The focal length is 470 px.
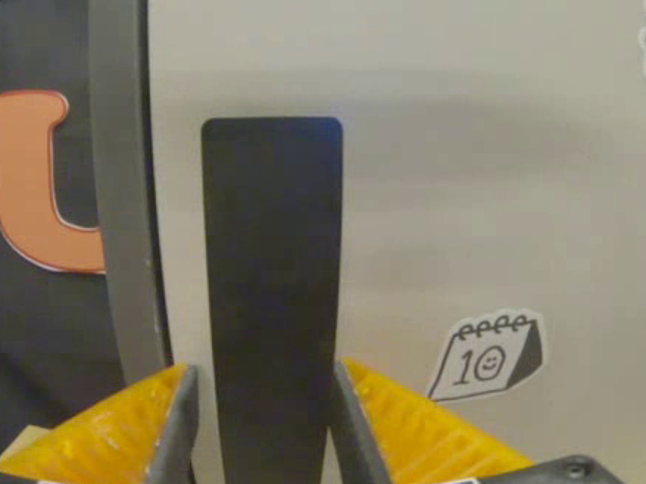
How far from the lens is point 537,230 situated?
0.126 meters

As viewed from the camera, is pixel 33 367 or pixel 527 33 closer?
pixel 527 33

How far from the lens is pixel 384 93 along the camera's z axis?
11.2cm

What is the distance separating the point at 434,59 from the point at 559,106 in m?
0.040

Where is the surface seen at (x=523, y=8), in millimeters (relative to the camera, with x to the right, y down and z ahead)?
(58, -69, 105)

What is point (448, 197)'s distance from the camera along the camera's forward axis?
121mm

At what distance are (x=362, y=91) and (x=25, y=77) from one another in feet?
2.384

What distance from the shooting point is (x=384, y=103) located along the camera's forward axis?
11.2 centimetres

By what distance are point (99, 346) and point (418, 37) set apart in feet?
2.611

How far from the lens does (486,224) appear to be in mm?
124

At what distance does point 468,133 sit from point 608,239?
0.064 meters

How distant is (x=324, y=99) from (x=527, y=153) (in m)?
0.058

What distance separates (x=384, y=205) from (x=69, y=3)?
73.3cm

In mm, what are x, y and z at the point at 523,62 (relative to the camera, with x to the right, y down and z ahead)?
(56, -52, 111)

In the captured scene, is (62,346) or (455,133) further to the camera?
(62,346)

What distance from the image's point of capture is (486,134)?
4.58 inches

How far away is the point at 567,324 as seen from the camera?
0.139m

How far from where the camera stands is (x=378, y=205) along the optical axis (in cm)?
12.0

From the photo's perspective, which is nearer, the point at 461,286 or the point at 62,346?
the point at 461,286

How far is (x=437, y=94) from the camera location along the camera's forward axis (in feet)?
0.368

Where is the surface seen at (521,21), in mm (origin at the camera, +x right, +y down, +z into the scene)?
(57, -65, 107)
